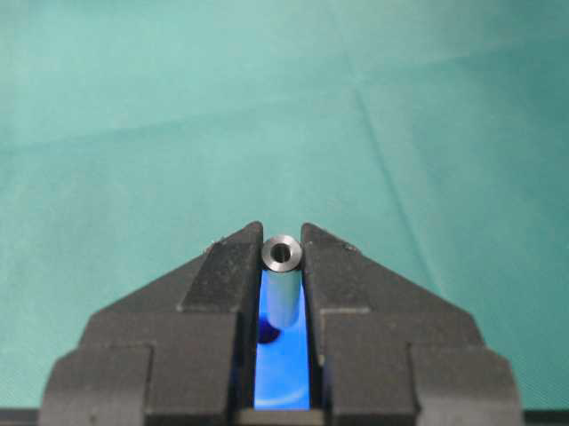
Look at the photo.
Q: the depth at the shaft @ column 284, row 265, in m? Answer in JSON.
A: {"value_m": 0.153}
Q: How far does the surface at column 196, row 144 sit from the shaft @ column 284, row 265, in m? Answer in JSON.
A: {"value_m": 0.206}
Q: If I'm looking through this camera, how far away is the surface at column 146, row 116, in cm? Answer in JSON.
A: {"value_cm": 35.8}
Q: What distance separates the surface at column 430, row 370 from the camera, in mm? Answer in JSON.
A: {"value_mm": 80}
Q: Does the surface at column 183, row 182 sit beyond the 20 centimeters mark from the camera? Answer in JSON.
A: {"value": true}
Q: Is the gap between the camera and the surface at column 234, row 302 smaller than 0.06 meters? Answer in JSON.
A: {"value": false}
